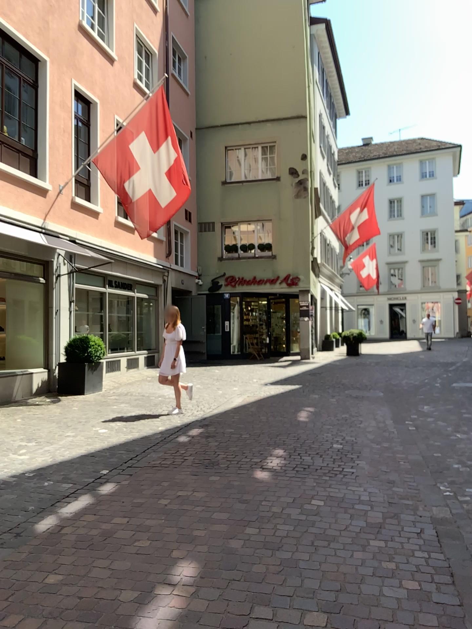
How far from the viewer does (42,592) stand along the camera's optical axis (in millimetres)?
2703

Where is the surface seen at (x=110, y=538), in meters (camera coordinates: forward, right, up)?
(3.39, -0.81, -1.44)

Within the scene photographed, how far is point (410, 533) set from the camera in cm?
347

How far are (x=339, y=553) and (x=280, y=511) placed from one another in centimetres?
71

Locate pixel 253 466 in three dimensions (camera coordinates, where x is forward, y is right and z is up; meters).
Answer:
(4.77, 0.15, -1.39)

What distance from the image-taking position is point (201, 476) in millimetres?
4598

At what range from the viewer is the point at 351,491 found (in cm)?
414

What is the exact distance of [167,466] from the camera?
4.93 m

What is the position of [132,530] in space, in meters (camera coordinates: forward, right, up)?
(3.51, -0.69, -1.45)

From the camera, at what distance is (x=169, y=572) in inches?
113

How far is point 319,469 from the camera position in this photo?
182 inches

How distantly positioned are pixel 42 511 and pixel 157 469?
118 centimetres

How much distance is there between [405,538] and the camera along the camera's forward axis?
339 centimetres

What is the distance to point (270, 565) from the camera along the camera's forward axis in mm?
2969
